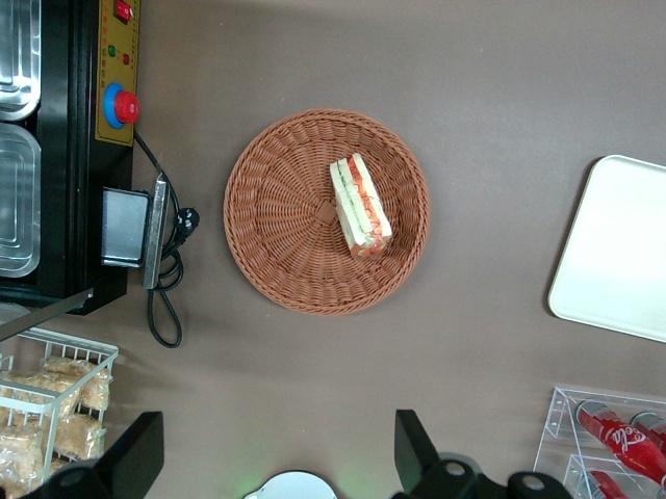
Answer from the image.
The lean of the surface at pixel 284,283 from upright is 48°.
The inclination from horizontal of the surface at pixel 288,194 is 6°.
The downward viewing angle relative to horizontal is 83°.
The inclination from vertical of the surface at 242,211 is 40°.
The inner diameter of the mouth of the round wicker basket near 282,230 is 275 mm.
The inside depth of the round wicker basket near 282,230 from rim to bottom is 42 mm.
